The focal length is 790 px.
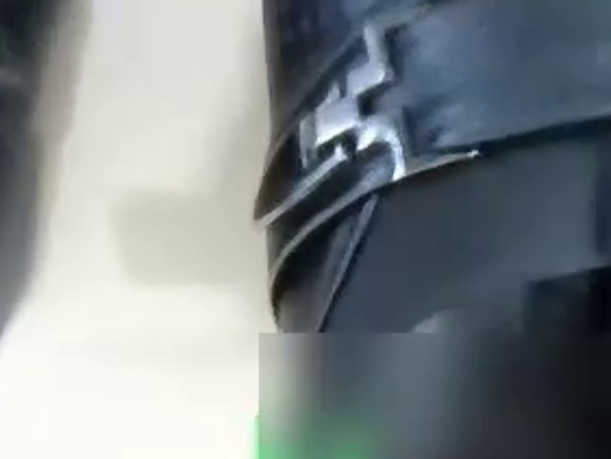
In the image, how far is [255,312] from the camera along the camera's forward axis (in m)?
0.24

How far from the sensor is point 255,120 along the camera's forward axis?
0.23 m

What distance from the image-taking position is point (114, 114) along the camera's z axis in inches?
9.17

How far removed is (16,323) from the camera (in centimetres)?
25.9

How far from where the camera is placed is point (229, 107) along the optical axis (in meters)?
0.23

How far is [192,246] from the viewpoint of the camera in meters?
0.24

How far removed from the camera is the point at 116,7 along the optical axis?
22.3cm

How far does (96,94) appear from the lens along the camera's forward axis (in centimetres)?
23.2
